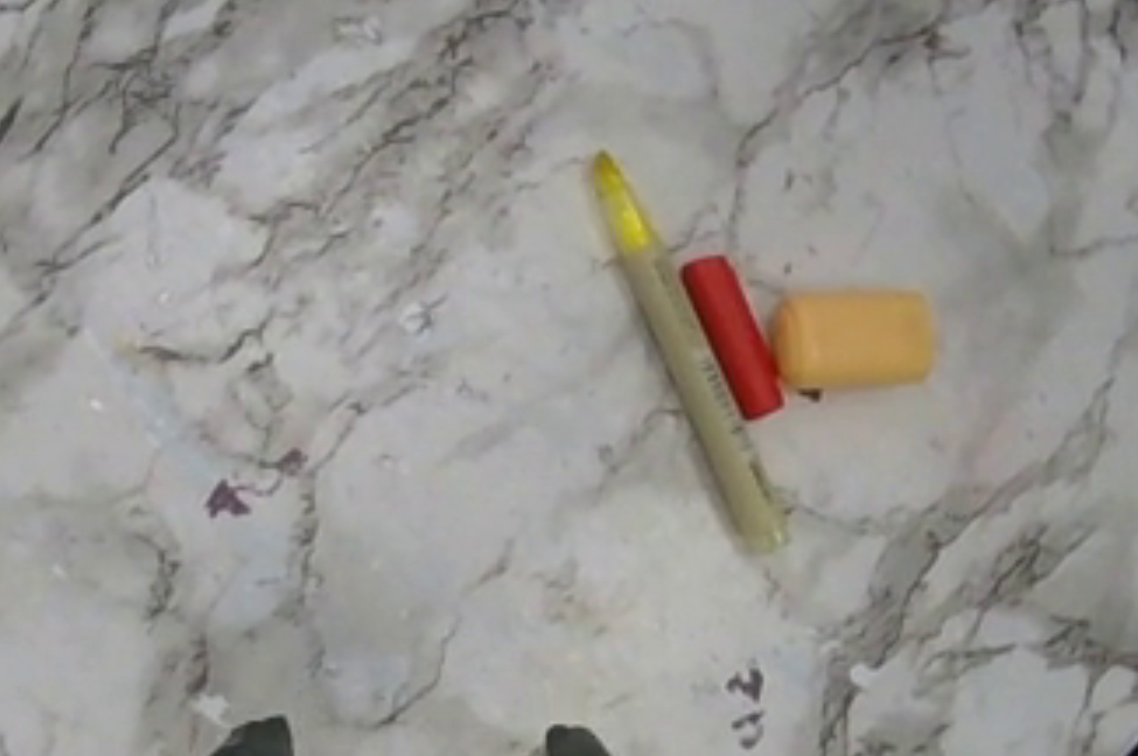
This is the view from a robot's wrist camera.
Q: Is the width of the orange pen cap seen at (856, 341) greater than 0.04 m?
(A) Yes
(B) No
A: (B) No
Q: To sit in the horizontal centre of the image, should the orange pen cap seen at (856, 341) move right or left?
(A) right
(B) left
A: (B) left
